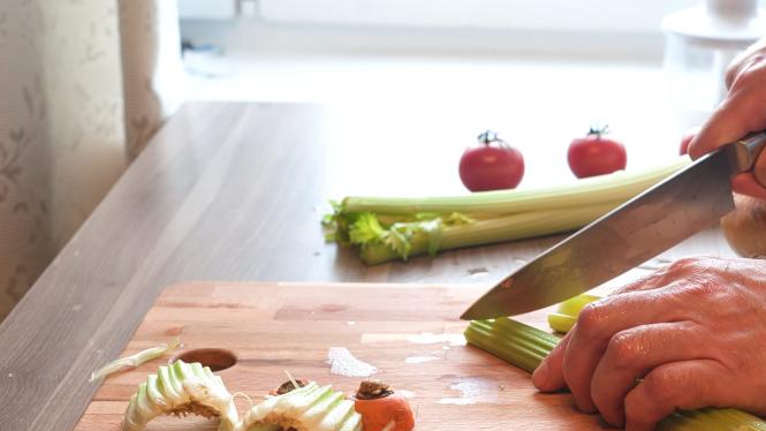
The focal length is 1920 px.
[request] Estimate the actual length of the celery scrap at [134, 360]. Report lengths in metres.
[reply] 0.053 metres
[request] Which one is more distant from the lens: the celery scrap at [134, 360] or the celery bunch?
[reply] The celery bunch
[request] Can you measure the chef's knife at [630, 232] to the celery bunch at [478, 217]? Report lengths in metres.
[reply] 0.193 metres
